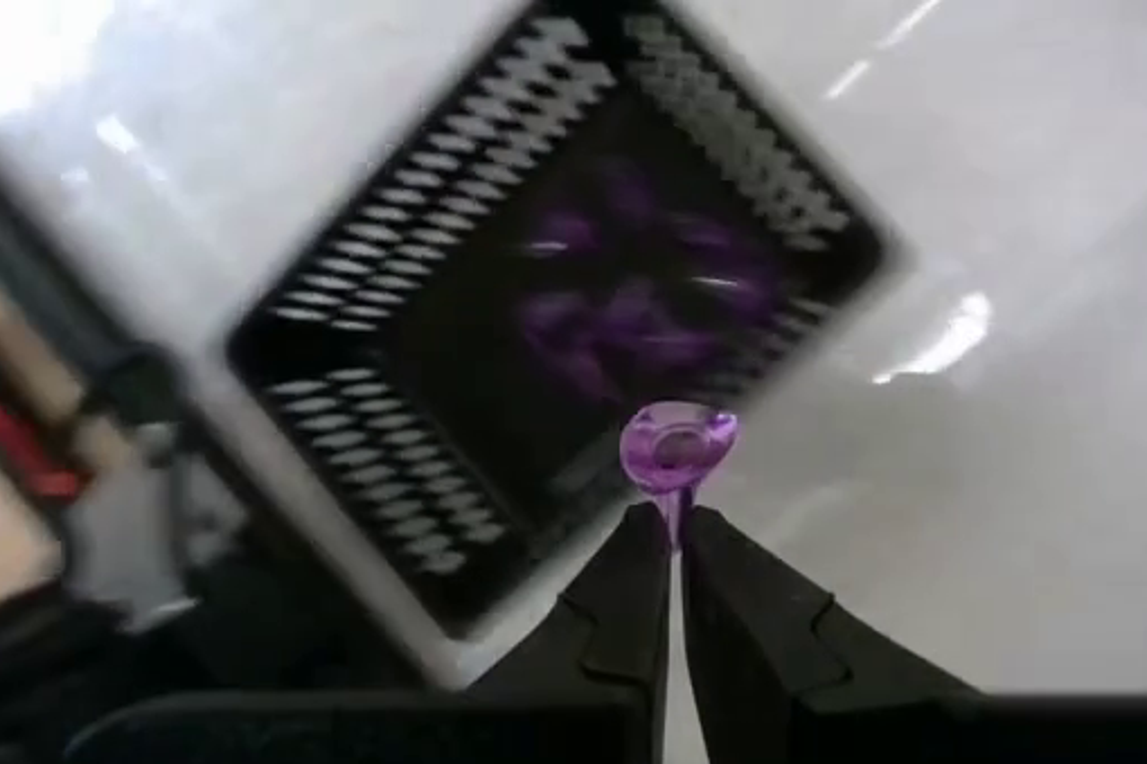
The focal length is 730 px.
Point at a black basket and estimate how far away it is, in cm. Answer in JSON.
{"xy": [598, 244], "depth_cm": 23.5}
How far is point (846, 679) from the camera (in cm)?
6.0
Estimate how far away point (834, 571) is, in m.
0.234
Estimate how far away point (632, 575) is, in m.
0.081
